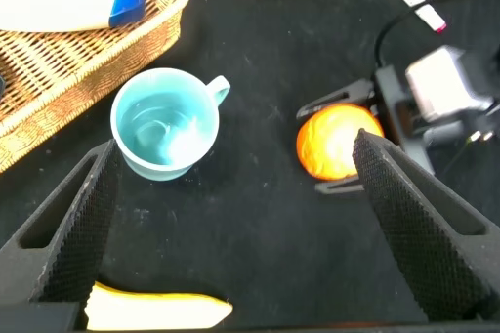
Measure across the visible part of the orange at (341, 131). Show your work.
Real span ≈ 7.6 cm
Endpoints: (312, 175), (359, 107)
Span in the image = √((359 − 312)² + (175 − 107)²) = 83 px
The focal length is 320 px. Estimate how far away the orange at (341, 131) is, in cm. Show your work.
Depth = focal length × real span ÷ span in the image = 320 × 7.6 ÷ 83 = 29.3 cm
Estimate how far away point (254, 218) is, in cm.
32.6
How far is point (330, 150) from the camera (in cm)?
28.2
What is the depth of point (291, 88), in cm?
37.1
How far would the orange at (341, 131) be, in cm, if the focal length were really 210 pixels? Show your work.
Depth = focal length × real span ÷ span in the image = 210 × 7.6 ÷ 83 = 19.2 cm
